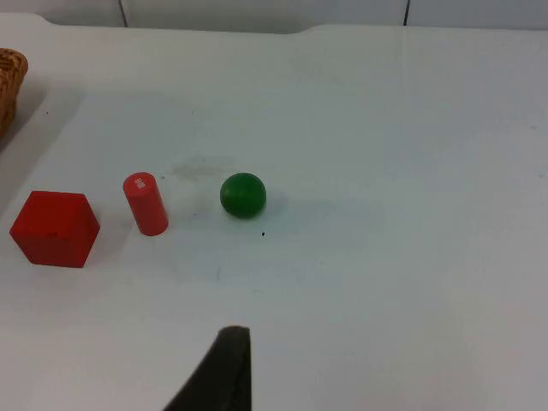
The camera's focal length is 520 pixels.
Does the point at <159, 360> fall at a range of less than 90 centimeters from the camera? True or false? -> true
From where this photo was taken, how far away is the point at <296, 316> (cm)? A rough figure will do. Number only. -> 43
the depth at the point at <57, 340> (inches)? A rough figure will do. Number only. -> 17
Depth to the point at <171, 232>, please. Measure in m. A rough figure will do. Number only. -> 0.49
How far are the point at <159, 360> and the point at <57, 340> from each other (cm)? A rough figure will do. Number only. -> 9
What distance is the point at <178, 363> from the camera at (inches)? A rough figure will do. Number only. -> 16
